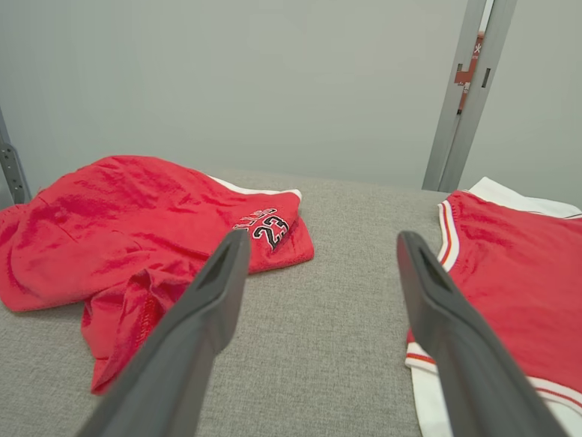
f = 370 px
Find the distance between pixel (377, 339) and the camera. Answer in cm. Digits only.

24.8

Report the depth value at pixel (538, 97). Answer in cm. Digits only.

66.0

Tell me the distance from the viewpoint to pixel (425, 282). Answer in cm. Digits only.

8.3

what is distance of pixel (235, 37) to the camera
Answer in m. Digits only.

0.690

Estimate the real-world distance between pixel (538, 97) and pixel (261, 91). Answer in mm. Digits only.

530

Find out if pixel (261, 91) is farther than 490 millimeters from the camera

yep

